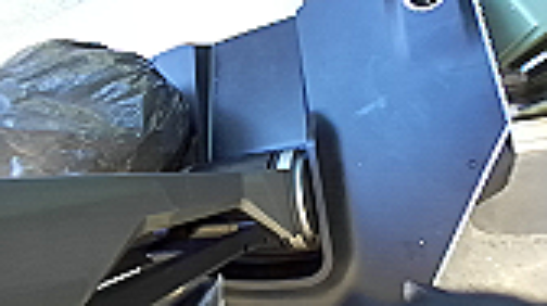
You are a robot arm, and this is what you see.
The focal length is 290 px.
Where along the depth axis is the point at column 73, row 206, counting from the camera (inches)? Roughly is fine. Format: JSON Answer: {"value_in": 5}
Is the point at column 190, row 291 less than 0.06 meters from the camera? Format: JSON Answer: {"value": false}
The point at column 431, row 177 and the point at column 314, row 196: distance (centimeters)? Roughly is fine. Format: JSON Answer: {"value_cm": 15}
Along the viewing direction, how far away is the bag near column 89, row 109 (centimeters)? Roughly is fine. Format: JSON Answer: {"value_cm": 34}
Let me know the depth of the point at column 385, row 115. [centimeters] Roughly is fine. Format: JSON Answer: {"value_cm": 40}
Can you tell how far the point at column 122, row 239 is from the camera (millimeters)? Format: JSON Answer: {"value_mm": 141}
